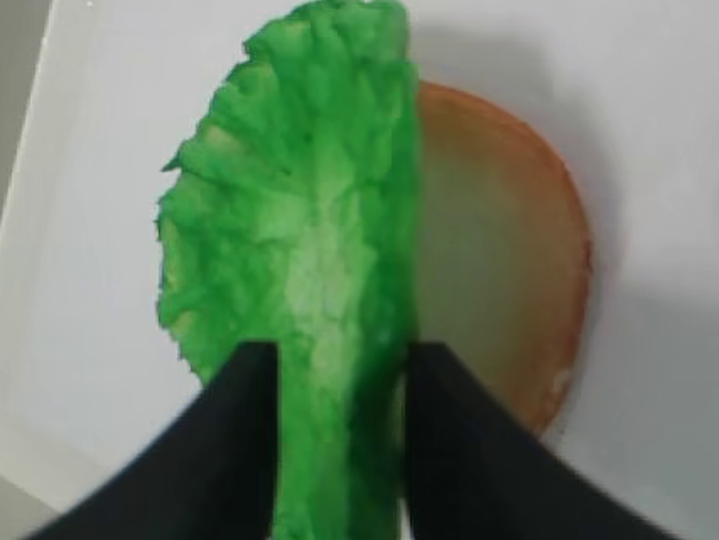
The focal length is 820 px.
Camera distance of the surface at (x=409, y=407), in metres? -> Around 0.115 m.
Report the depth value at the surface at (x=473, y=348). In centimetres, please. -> Around 18.2 cm.
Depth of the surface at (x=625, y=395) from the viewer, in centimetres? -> Around 19.4 cm.
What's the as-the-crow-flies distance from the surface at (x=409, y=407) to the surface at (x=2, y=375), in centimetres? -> Around 18.9 cm.
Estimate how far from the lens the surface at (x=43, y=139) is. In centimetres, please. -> Around 24.5 cm.
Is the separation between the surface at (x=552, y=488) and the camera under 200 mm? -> Yes.
